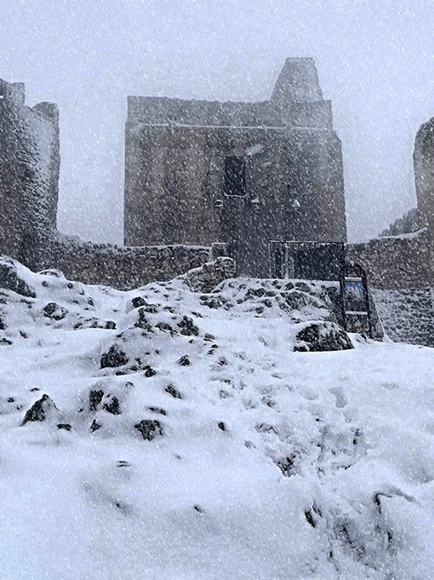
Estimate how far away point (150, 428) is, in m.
4.363
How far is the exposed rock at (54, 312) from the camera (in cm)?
861.7
